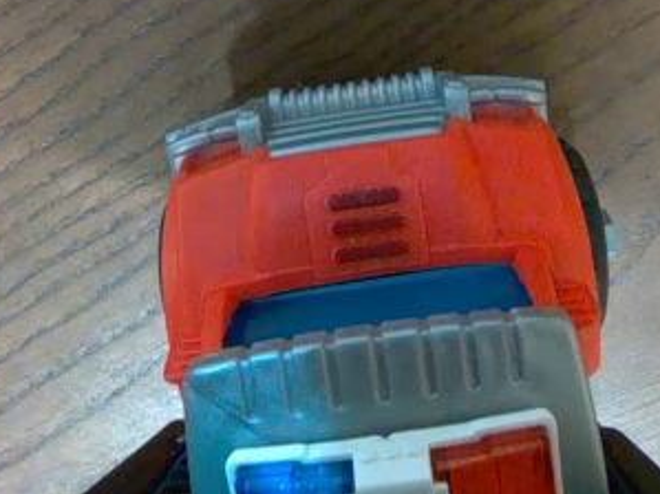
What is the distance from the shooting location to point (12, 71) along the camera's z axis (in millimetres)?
127

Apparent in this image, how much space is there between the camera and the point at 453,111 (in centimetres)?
9.3

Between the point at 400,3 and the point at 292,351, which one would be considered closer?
the point at 292,351

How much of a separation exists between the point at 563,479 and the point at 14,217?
106mm

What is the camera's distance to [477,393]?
0.074m

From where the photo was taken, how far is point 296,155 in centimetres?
9.0

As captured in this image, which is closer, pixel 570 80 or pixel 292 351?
pixel 292 351

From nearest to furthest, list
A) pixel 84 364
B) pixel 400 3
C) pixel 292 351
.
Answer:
pixel 292 351
pixel 400 3
pixel 84 364

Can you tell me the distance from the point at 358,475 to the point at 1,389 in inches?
3.87

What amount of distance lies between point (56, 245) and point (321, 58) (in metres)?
0.060

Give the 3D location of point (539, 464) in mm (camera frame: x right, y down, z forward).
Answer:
(22, 23, 74)

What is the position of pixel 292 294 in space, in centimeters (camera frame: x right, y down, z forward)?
(-0.4, 0.5, 8.5)

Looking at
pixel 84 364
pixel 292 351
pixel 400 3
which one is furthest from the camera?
pixel 84 364

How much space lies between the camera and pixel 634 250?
0.128 m

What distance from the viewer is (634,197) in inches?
4.94

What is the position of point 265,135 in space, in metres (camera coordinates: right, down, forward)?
(-0.008, -0.015, 0.094)

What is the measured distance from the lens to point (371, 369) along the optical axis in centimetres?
7.5

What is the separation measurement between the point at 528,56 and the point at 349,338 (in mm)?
69

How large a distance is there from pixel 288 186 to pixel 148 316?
0.061 metres

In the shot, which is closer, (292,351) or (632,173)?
(292,351)

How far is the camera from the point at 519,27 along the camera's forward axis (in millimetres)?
118

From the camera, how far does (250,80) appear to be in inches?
4.90
